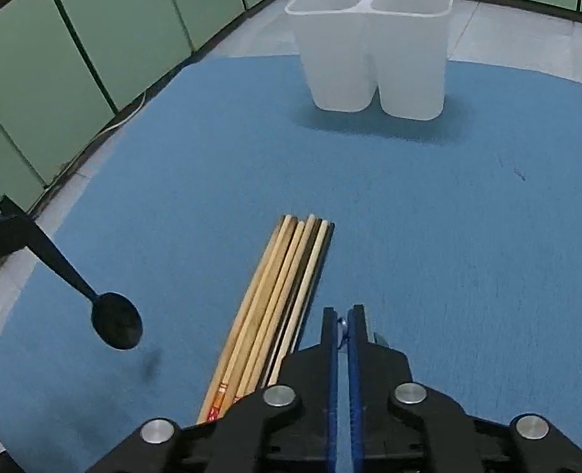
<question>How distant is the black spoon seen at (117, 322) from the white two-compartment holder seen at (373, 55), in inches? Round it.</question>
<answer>~12 inches.</answer>
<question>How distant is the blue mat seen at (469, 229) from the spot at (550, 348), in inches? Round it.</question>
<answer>~5 inches.</answer>
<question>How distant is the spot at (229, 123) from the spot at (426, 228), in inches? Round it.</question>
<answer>~10 inches.</answer>
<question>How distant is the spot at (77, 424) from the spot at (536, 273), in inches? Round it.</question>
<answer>~15 inches.</answer>
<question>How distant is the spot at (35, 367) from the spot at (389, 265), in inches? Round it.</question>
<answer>~14 inches.</answer>
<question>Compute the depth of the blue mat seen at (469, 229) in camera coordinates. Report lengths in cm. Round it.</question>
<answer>~29 centimeters.</answer>
